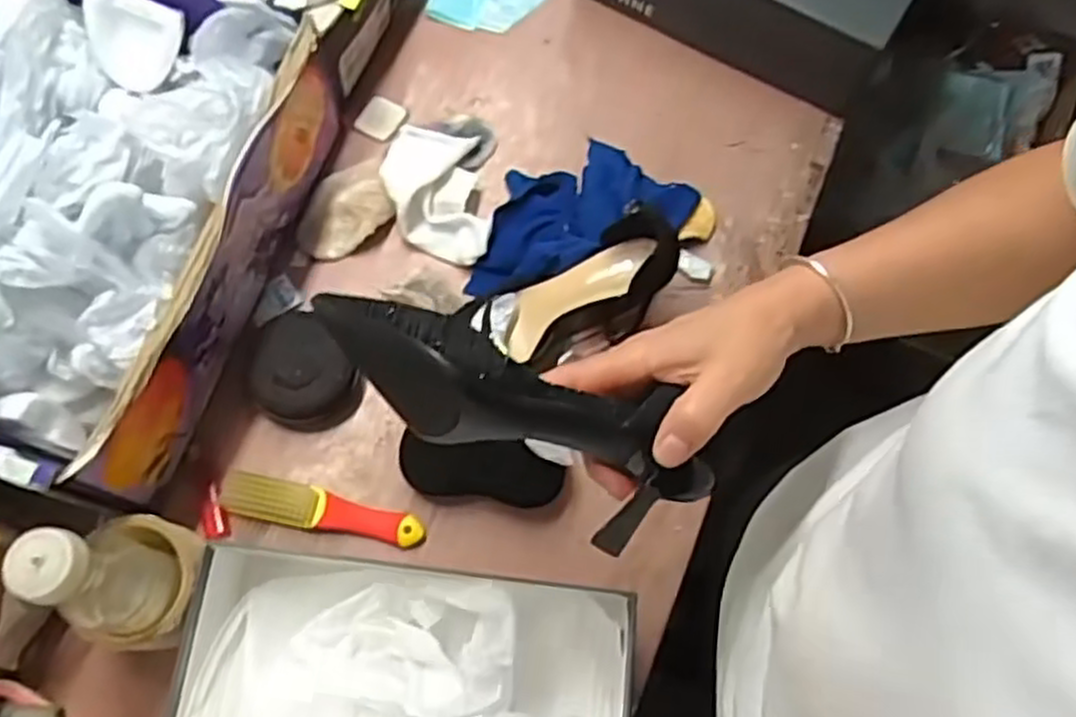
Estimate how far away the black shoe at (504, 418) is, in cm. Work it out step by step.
Edges: (344, 354), (708, 463)
True size across the line of sight ≈ 19.3 cm
Size in the image = √((708 − 344)² + (463 − 354)²) = 380 px
Focal length ≈ 800 px
Distance from the camera = focal length × true size ÷ size in the image = 800 × 19.3 ÷ 380 = 40.6 cm
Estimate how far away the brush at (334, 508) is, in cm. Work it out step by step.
Edges: (219, 491), (426, 530)
True size across the line of sight ≈ 16.7 cm
Size in the image = √((426 − 219)² + (530 − 491)²) = 211 px
Distance from the camera = focal length × true size ÷ size in the image = 800 × 16.7 ÷ 211 = 63.3 cm
